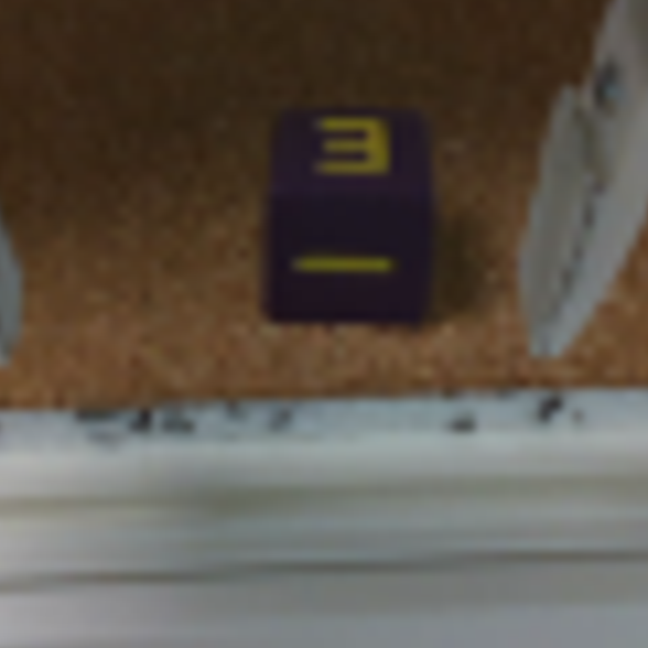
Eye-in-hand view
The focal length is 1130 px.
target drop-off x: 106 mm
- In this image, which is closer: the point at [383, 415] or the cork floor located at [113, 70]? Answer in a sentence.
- Of the point at [383, 415] and the cork floor located at [113, 70], the camera is closer to the point at [383, 415].
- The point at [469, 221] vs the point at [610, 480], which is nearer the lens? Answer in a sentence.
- Out of the point at [469, 221] and the point at [610, 480], closest to the camera is the point at [610, 480].
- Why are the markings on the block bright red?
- They're yellow, not red.
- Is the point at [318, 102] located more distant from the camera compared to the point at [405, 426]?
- Yes
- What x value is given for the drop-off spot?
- The drop-off x value is 106 mm.
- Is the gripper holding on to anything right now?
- No, nothing appears to be held, as there is open space between the block and the gripper's fingers.
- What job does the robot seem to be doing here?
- It seems to be lining up to pick up the small dark block.
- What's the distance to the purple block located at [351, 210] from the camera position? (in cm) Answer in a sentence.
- Measured from the camera, the purple block located at [351, 210] is 22.2cm away.
